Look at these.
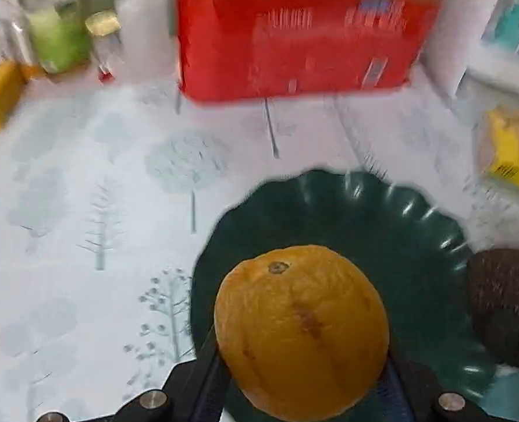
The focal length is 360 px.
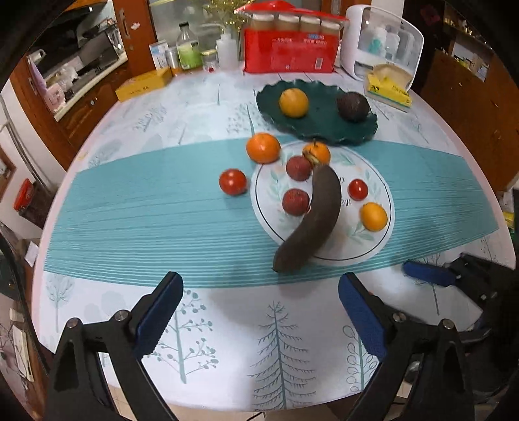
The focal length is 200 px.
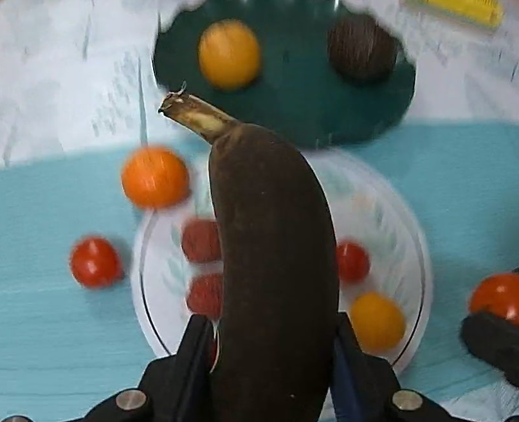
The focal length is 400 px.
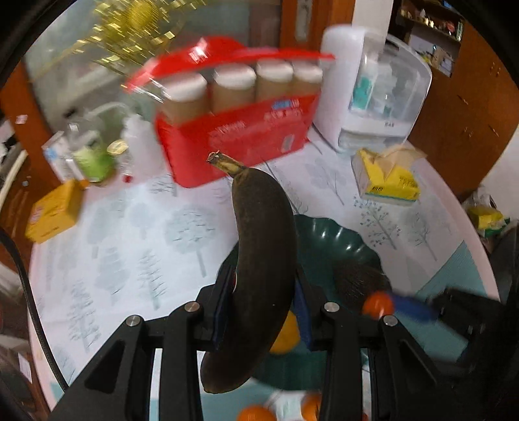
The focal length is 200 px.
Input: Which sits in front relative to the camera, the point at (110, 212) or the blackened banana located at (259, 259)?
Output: It looks like the blackened banana located at (259, 259) is nearer.
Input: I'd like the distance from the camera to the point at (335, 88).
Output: I'd estimate 299 millimetres.
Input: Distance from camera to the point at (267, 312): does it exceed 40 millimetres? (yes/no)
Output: yes
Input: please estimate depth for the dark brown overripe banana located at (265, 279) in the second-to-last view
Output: That's 112 millimetres.
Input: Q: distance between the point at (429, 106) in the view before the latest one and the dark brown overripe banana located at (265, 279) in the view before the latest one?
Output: Around 304 millimetres.
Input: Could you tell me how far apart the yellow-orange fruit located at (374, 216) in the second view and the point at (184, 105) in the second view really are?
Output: Close to 430 millimetres.
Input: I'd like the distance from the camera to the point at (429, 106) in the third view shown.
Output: Approximately 342 millimetres.
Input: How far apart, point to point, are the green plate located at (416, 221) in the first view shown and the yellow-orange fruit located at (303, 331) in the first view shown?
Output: 246 millimetres or so.
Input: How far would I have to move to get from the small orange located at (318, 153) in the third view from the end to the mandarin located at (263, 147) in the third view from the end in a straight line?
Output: About 72 millimetres.
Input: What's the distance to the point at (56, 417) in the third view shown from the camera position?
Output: The point at (56, 417) in the third view shown sits about 191 millimetres away.
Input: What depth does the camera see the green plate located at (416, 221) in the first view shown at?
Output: About 286 millimetres from the camera.
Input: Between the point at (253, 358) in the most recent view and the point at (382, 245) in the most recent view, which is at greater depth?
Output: The point at (382, 245) in the most recent view is the farther one.
